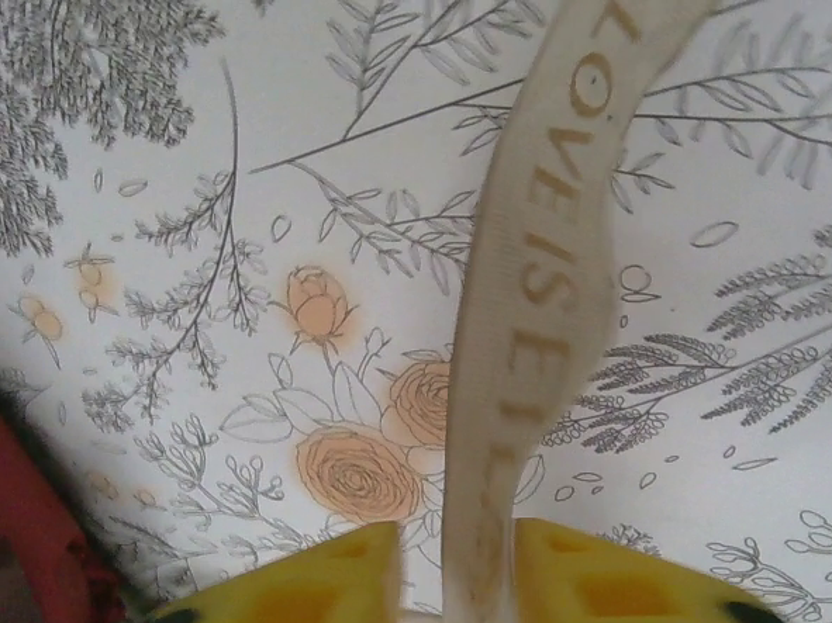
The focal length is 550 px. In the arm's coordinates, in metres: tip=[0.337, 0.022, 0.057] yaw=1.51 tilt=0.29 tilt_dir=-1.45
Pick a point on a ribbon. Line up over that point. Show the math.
Ribbon: pixel (539, 281)
Spot straight below the gripper: (476, 495)
Gap right in the image ≈ 0.007 m
Gap up in the image ≈ 0.036 m
Image right, in the arm's axes = (cos(yaw), sin(yaw)) = (cos(1.51), sin(1.51)) = (0.061, 0.998)
Image up, in the arm's axes = (-sin(yaw), cos(yaw)) = (-0.998, 0.061)
Move = gap right × image right + gap up × image up = 0.007 × (0.061, 0.998) + 0.036 × (-0.998, 0.061) = (-0.036, 0.009) m
Target = tip + move = (0.337, 0.022) + (-0.036, 0.009) = (0.301, 0.031) m
Length of the move = √((-0.036)² + 0.009²) = 0.037 m
Lined up before the move (within 0.02 m)? 0.037 ≥ 0.02, so no
